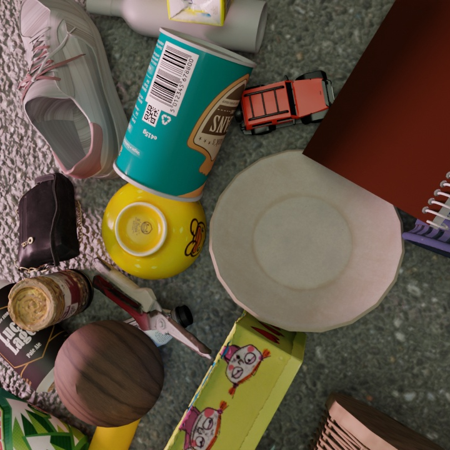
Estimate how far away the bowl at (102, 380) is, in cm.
60.5
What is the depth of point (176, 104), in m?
0.53
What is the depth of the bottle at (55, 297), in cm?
63.7
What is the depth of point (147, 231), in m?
0.59
